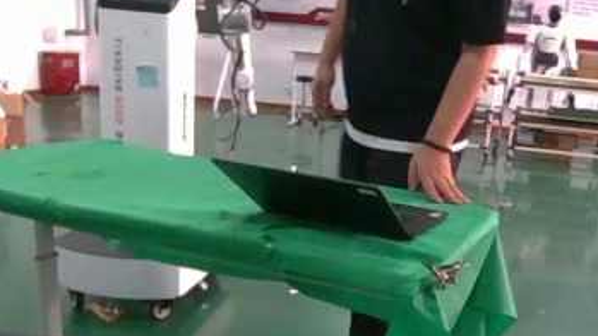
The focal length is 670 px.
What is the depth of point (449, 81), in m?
1.51
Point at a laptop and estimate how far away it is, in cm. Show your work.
Position in the image: (317, 199)
Edge pixels: (234, 184), (440, 223)
Size in pixels = √((440 − 234)² + (223 − 184)²) = 210 px
Actual size ≈ 39.4 cm
Depth = focal length × actual size ÷ size in pixels = 670 × 39.4 ÷ 210 = 125.7 cm
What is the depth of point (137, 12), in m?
2.27
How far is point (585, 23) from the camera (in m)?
6.57
